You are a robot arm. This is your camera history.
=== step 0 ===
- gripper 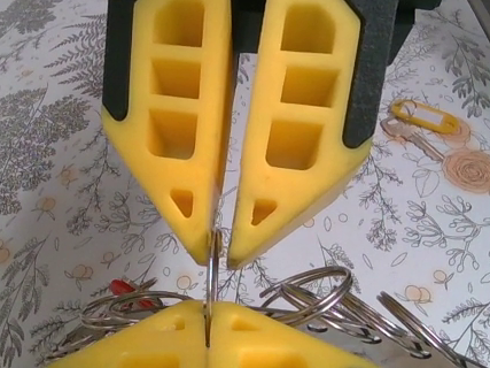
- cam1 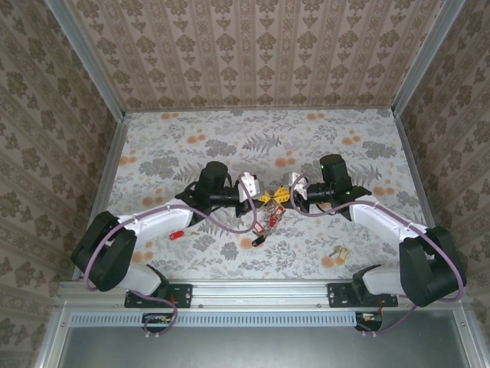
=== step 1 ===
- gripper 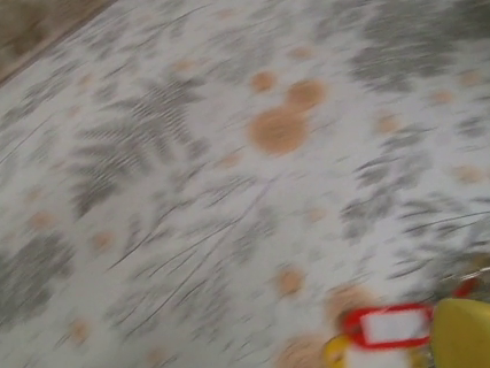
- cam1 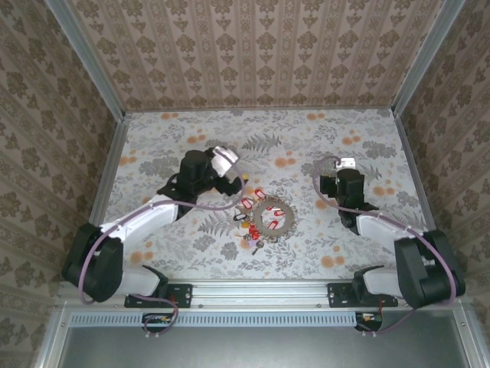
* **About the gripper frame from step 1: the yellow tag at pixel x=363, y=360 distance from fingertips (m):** 0.181
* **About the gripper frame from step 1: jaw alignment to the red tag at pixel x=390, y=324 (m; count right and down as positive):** [0.103, 0.116]
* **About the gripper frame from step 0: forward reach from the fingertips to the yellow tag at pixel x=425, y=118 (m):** 0.250
